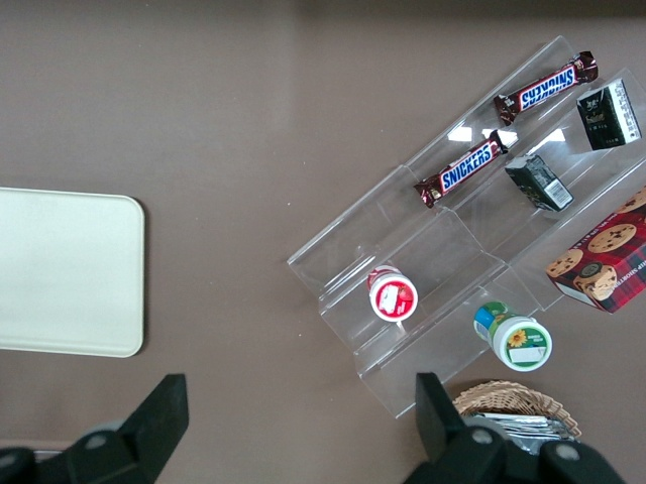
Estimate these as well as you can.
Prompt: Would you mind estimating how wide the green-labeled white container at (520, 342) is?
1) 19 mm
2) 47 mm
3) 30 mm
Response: 2

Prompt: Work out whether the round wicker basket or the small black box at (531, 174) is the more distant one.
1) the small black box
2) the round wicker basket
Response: 2

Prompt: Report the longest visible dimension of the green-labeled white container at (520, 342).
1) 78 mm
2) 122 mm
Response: 1

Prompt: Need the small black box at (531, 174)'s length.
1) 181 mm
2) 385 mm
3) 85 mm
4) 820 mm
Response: 3

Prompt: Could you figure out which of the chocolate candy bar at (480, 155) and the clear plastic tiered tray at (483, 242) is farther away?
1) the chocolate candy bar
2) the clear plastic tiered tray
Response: 2

